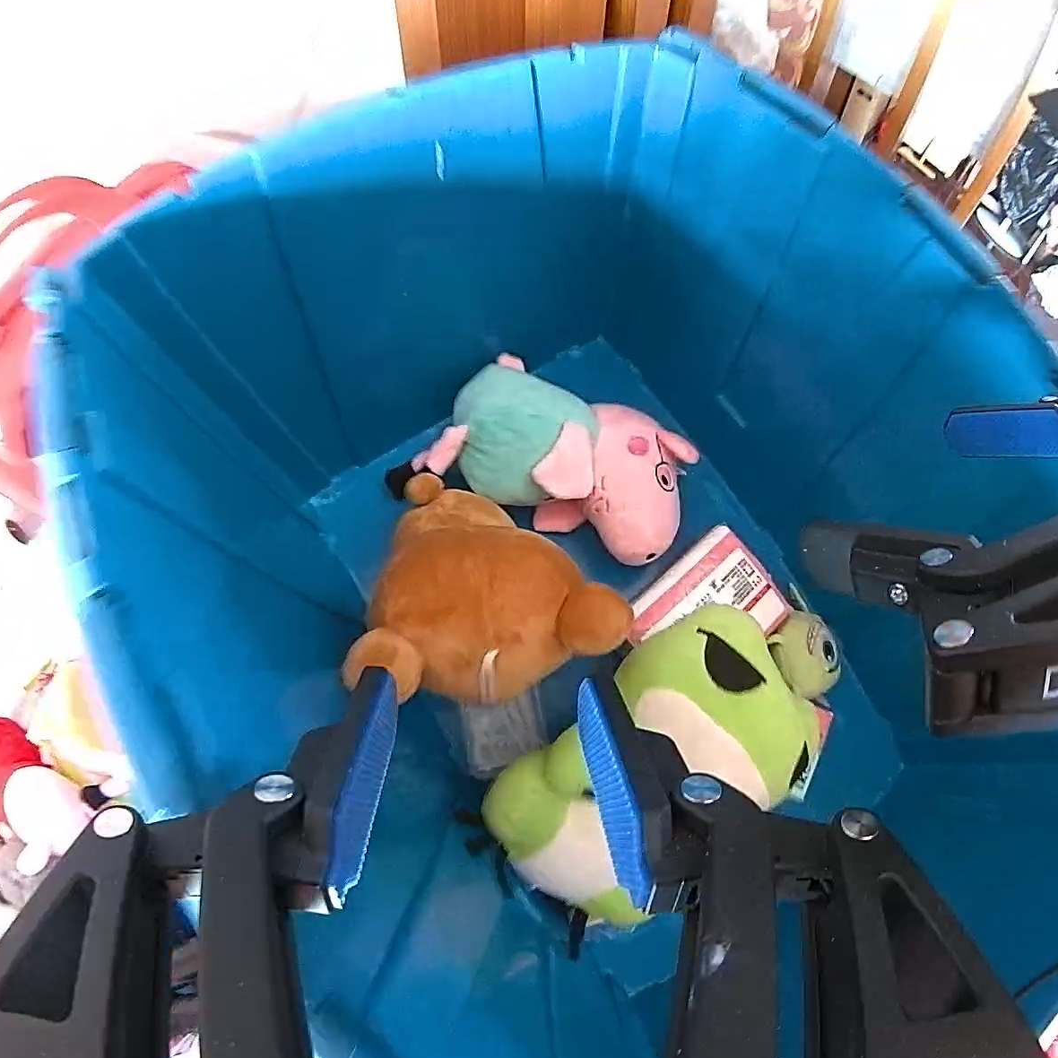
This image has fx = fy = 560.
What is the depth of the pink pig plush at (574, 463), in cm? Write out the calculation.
Actual size ≈ 14.7 cm
Edge pixels: (454, 411), (680, 510)
Size in pixels = √((680 − 454)² + (510 − 411)²) = 247 px
Depth = focal length × actual size / size in pixels = 560 × 14.7 / 247 = 33.3 cm
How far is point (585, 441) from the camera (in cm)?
31.2
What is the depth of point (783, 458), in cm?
28.9
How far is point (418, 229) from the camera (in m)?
0.22
